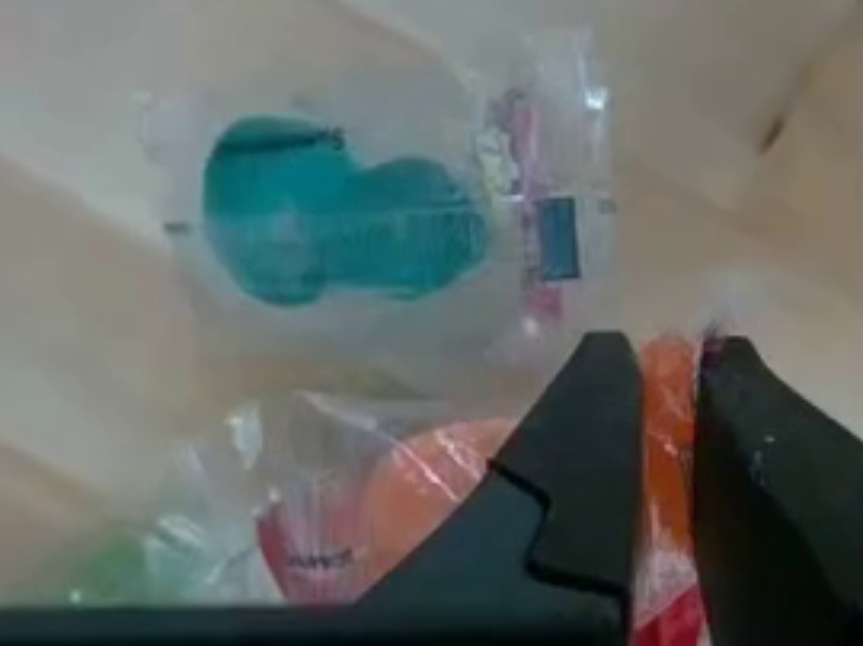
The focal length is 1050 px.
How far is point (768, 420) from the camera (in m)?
0.084
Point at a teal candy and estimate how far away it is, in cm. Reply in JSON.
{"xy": [343, 209], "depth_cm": 14.7}
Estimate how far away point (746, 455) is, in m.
0.078
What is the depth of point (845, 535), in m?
0.066
